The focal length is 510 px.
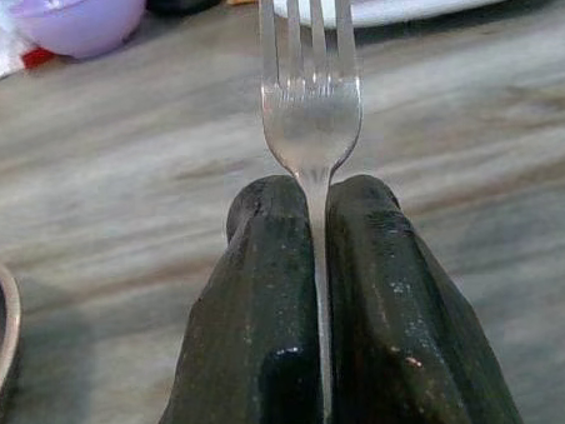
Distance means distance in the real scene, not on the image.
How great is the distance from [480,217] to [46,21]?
423mm

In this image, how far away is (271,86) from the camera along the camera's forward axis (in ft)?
0.397

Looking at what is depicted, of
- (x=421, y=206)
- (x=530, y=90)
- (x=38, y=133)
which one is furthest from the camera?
(x=38, y=133)

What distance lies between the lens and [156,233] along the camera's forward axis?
0.233 metres

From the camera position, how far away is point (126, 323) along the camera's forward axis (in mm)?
192

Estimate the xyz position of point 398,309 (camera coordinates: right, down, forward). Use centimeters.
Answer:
(1.4, 1.2, 6.2)

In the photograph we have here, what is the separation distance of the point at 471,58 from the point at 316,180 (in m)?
0.217

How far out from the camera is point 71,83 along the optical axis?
1.470ft

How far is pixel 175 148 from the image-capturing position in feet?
0.972

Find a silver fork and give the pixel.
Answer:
(310, 89)

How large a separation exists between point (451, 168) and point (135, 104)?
244 mm

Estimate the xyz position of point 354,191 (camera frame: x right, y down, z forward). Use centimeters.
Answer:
(1.2, -0.4, 8.9)

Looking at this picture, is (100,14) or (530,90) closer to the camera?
(530,90)

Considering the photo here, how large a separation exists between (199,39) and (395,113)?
24.9 centimetres

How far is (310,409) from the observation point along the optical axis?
0.063 meters

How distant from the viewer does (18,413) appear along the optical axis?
17.2 centimetres

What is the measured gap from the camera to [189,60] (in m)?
0.411

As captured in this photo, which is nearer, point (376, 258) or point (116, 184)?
point (376, 258)
